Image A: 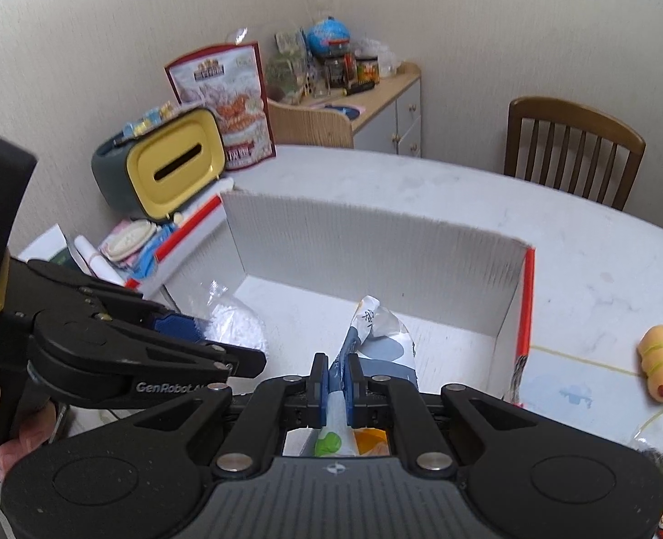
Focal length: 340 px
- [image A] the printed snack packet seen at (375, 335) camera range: 7 inches.
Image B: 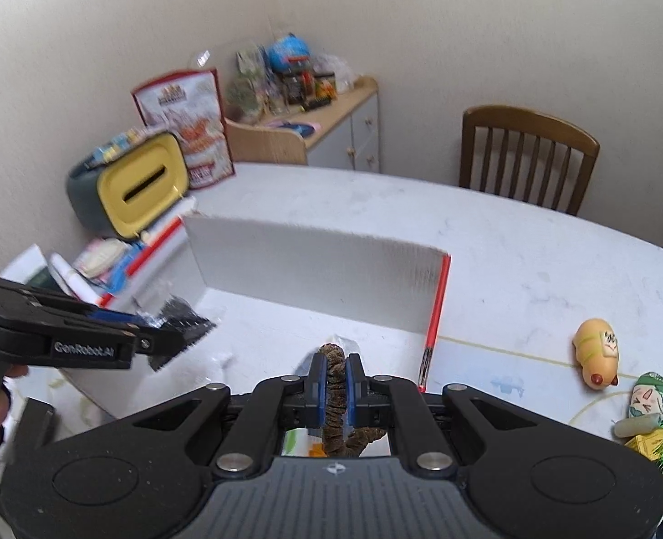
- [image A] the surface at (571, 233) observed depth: 14 inches.
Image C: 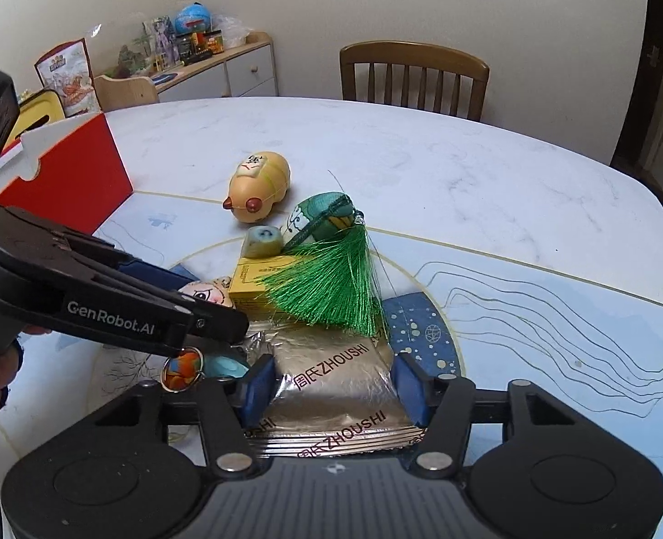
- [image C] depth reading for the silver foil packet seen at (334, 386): 5 inches.
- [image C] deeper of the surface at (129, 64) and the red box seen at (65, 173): The surface at (129, 64).
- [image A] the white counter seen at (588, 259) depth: 13 inches.
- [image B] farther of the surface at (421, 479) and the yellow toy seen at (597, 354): The yellow toy seen at (597, 354).
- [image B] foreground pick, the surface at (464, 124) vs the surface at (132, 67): The surface at (132, 67).
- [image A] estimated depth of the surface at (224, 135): 21 inches.
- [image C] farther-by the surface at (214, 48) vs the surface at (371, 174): 21 inches.
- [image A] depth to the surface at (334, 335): 12 inches.
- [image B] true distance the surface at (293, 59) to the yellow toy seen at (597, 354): 42 inches.
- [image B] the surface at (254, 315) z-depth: 14 inches.
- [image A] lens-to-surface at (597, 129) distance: 27 inches.
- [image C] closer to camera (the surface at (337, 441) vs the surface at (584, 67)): The surface at (337, 441).
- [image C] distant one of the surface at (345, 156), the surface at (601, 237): The surface at (345, 156).
